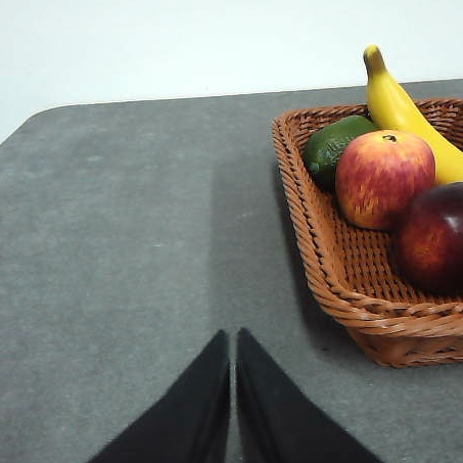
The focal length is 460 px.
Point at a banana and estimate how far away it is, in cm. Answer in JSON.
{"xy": [392, 108], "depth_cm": 39.4}
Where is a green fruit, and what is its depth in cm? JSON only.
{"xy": [326, 144], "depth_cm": 38.6}
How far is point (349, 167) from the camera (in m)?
0.334
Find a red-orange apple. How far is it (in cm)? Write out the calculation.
Position in the image: (385, 167)
Edges: (385, 130), (385, 229)
Size in pixels = 229 − 130 = 99 px
Real size ≈ 7.2 cm
Distance = focal length × real size / size in pixels = 460 × 7.2 / 99 = 33.5 cm
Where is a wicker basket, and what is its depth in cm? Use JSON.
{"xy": [404, 327], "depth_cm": 20.5}
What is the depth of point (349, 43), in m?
0.673
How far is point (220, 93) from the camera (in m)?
0.701
